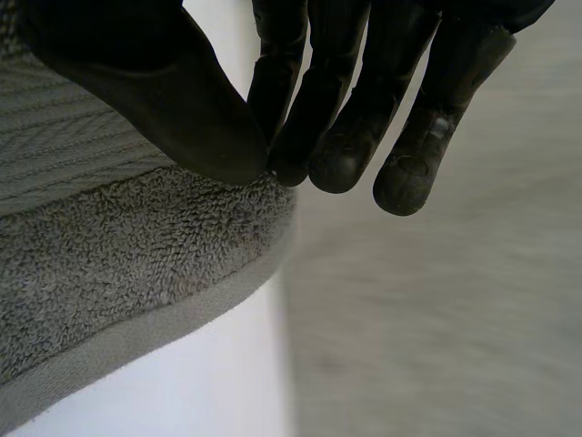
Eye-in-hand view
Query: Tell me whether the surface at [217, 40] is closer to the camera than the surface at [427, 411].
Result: No.
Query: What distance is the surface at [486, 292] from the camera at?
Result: 46.4 cm.
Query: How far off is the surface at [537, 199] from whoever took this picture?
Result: 46.4 cm.
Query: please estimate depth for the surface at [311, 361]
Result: 53.6 cm.
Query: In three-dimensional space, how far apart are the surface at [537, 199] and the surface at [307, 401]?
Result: 42.2 cm.
